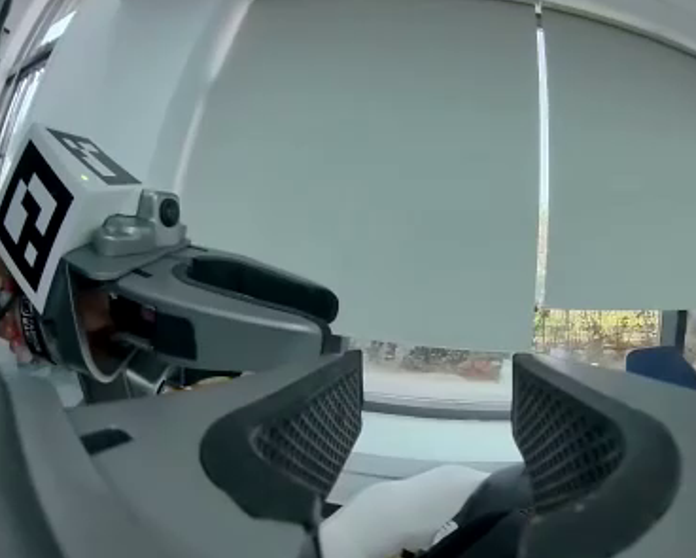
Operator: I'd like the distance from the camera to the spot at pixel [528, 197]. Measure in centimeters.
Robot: 106.5 cm
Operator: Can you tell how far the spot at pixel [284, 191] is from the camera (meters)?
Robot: 1.371 m
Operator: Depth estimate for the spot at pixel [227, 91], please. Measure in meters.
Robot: 1.450 m
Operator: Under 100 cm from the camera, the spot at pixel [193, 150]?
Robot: no
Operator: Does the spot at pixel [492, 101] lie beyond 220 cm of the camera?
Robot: no
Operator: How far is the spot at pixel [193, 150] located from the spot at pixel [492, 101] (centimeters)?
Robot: 165.5 cm
